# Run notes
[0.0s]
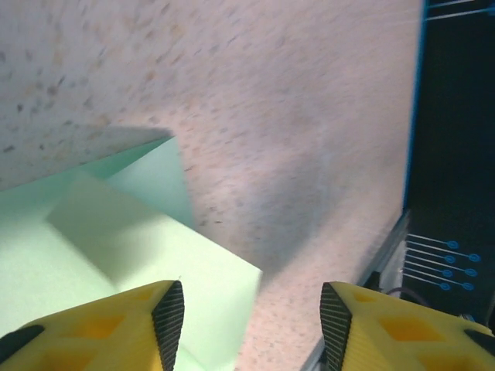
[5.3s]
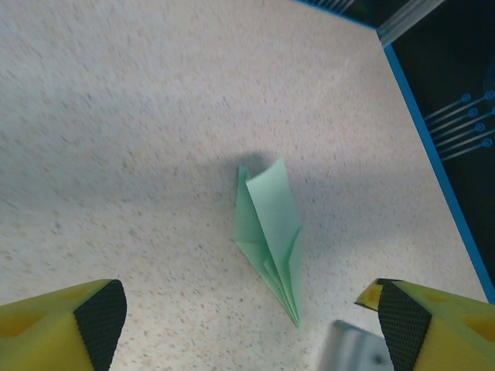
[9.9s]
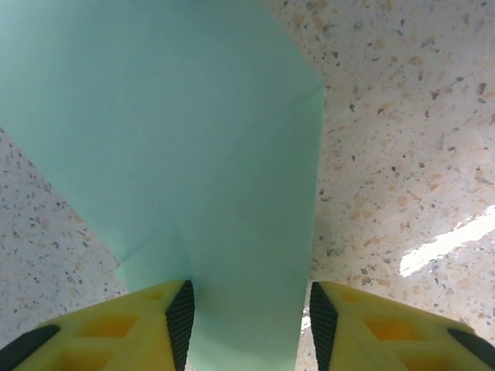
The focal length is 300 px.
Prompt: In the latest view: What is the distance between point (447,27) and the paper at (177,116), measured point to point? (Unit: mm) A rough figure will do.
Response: 92

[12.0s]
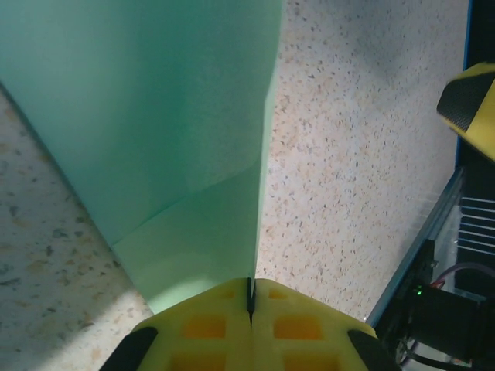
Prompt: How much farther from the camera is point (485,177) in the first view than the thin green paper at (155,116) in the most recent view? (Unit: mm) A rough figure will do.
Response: 446

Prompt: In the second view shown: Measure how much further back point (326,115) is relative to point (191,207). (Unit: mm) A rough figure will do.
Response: 189

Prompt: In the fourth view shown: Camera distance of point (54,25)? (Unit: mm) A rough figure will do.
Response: 73

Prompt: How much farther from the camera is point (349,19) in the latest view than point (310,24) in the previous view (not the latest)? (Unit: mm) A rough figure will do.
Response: 73

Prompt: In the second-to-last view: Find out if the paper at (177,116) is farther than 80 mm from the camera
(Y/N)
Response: Y.

